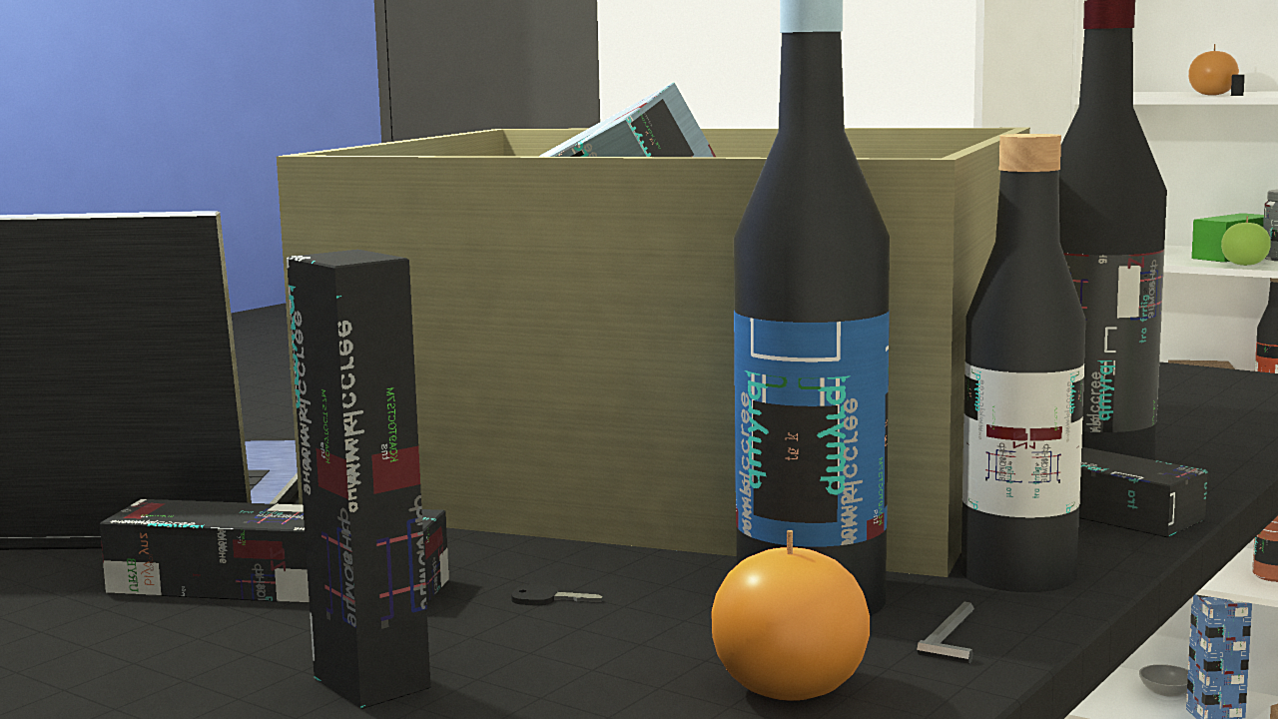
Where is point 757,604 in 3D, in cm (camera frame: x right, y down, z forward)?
(4.9, 10.2, 65.1)

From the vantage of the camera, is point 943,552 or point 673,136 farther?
point 673,136

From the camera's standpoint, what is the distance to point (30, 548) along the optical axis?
0.905 m

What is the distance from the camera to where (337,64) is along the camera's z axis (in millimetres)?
1822

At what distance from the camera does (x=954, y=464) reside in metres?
0.827

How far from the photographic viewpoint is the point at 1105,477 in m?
0.904

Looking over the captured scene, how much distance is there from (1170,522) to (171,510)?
1.818ft

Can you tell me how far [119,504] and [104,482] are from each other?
0.015m

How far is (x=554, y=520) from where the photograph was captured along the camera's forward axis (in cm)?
90.4

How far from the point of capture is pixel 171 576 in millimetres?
818

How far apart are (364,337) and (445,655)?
172mm

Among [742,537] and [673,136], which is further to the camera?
[673,136]

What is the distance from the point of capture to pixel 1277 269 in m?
2.340

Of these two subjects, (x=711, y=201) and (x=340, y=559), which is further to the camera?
(x=711, y=201)

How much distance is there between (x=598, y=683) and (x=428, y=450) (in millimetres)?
267

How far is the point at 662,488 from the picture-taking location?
87.5 centimetres

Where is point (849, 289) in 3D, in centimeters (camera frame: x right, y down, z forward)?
(9.9, -3.3, 73.2)
